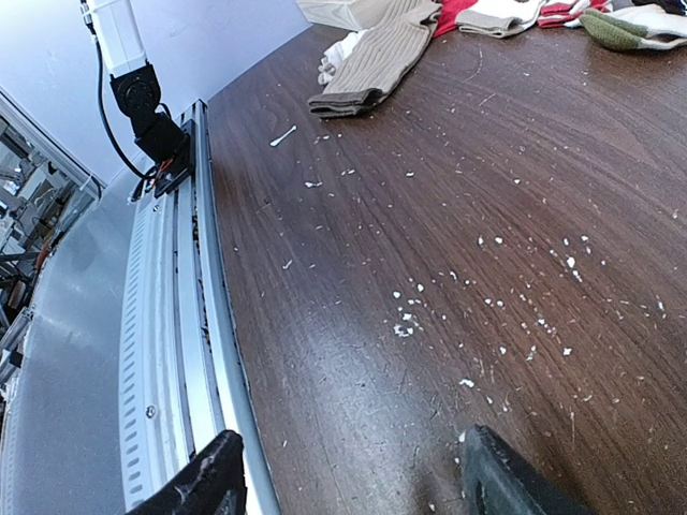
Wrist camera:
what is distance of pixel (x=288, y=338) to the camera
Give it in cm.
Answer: 20.9cm
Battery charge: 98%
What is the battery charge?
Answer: 98%
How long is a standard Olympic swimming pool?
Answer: An Olympic swimming pool is 50 metres long.
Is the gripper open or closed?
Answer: Open
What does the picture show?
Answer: A dark wood-grain tabletop scattered with small white crumbs, with several socks at the far end, a metal rail along the left and two black gripper fingers at the bottom.
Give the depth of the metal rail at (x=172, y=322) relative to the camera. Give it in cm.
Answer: 27.4cm
